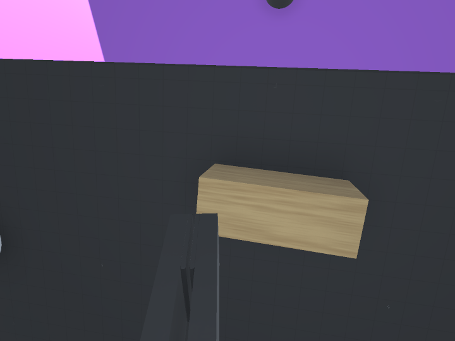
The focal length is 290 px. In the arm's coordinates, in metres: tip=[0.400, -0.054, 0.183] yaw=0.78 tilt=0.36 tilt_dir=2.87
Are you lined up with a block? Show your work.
Block: at (284, 209)
Where the gripper would land: (244, 163)
Error right in the picture ≈ 0.034 m
Error up in the picture ≈ -0.021 m
Picture right, in the arm's axes = (cos(yaw), sin(yaw)) = (cos(0.78), sin(0.78)) = (0.711, 0.703)
Picture up, in the arm's axes = (-sin(yaw), cos(yaw)) = (-0.703, 0.711)
Move = error right * picture right + error up * picture up = 0.034 * (0.711, 0.703) + (-0.021) * (-0.703, 0.711) = (0.039, 0.009) m
Target = tip + move = (0.400, -0.054) + (0.039, 0.009) = (0.439, -0.045) m
Distance to move = sqrt(0.039^2 + 0.009^2) = 0.040 m
Lined up (within 0.02 m)? 0.040 >= 0.02, so no
